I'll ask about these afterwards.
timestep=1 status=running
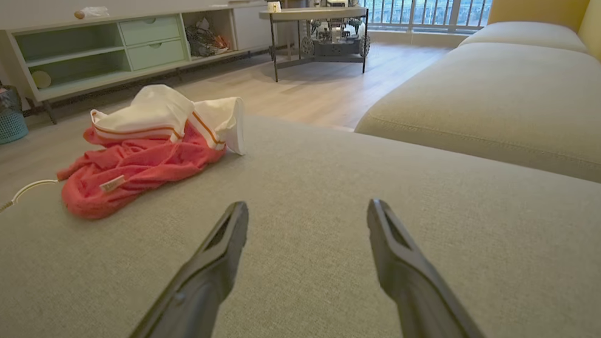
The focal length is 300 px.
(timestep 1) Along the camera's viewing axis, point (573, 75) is 82.5 cm out.
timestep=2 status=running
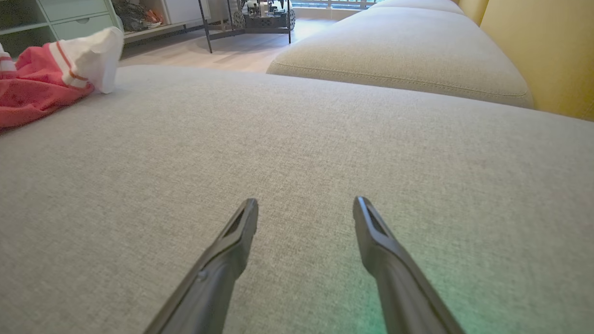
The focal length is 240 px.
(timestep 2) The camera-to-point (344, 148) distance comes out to 17.3 cm.
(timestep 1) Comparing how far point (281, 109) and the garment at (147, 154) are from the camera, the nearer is the garment at (147, 154).
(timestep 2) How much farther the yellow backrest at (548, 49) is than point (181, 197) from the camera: 31.0 cm.
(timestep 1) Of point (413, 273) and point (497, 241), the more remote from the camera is point (497, 241).
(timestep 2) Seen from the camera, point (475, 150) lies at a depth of 16.8 cm.
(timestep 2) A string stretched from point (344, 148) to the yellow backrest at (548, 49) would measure 58.5 cm.
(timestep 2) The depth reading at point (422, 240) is 11.1 cm.
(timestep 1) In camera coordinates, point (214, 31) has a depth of 266.7 cm.
